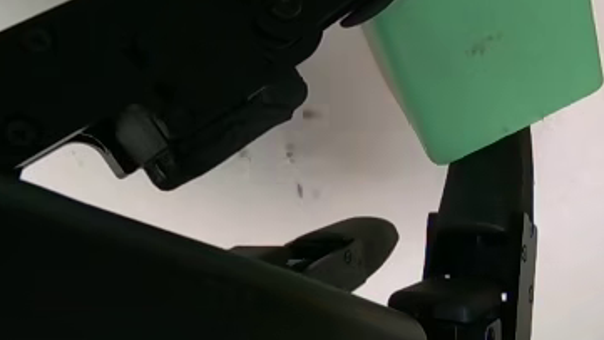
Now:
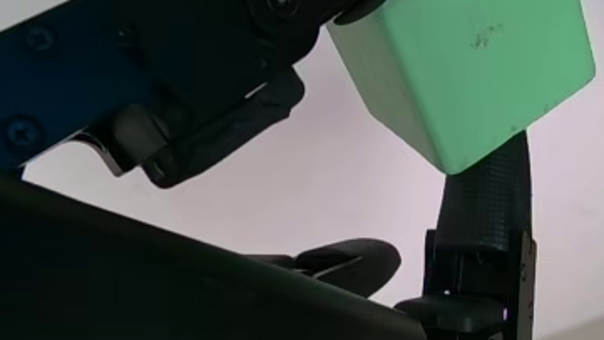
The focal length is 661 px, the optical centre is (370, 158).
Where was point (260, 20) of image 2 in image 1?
on the gripper
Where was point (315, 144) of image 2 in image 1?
[592, 276]
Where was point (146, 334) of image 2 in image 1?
on the gripper
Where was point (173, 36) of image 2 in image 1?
on the gripper
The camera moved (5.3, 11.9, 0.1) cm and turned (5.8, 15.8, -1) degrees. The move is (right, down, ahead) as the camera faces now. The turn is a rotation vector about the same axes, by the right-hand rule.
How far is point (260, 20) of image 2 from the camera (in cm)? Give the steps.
Same point in image 1: it moves with the camera, so can't triangulate
Depth by eye ≈ 8.9 cm
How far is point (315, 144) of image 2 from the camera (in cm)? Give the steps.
Same point in image 1: (592, 276)
Lens distortion: small
Corrected for the turn = (592, 276) rotated by (-5.8, -15.8, 1) degrees = (402, 341)
Shift in y = 341 - 144 = 197 px
Pixels from centre = 341 - 158 = 183 px
Depth = (focal length * move down - pixels from centre * move ahead) / shift = (661 * 11.9 - 183 * 0.1) / 197 = (7865.9 - 18.3) / 197 = 7847.6 / 197 = 39.8 cm
